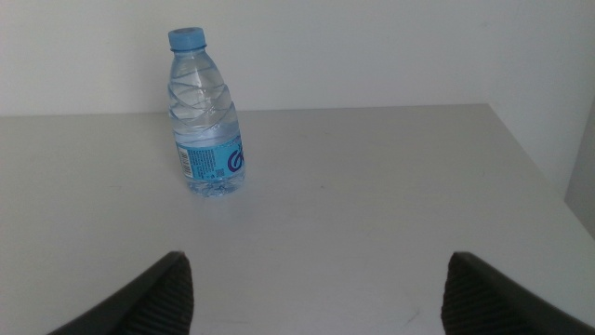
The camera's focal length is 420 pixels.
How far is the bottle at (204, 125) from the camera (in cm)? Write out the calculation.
True size ≈ 16.6 cm
Endpoints: (182, 29), (221, 194)
Size in pixels = √((221 - 182)² + (194 - 29)²) = 170 px
Depth = focal length · true size / size in pixels = 420 · 16.6 / 170 = 41.0 cm
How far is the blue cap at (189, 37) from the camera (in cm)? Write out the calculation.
True size ≈ 3.1 cm
Endpoints: (169, 42), (204, 35)
Size in pixels = √((204 - 169)² + (42 - 35)²) = 36 px
Depth = focal length · true size / size in pixels = 420 · 3.1 / 36 = 36.2 cm
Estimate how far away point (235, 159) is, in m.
0.42
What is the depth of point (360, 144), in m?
0.54
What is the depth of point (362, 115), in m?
0.62
